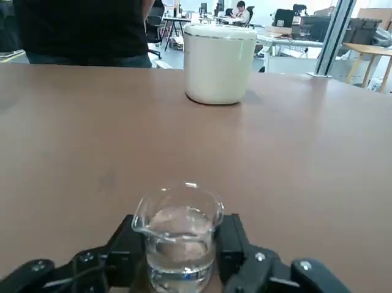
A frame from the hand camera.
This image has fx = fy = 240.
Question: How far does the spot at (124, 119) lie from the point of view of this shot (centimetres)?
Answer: 37.9 cm.

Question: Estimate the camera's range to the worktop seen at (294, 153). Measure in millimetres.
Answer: 325 mm.

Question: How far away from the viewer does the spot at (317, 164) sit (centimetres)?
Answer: 30.6 cm.

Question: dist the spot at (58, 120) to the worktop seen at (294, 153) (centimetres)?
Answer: 34.8 cm.

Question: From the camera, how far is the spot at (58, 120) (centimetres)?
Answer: 35.6 cm.

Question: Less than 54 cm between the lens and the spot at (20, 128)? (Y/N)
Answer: Y.

